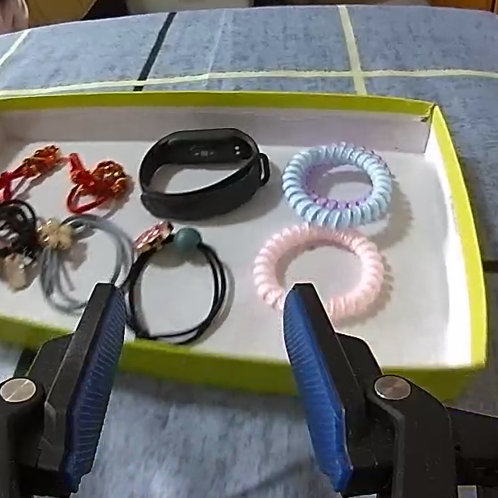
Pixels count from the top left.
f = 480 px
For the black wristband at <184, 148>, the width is 3 in.
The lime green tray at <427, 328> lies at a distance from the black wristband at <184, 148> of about 6 in.
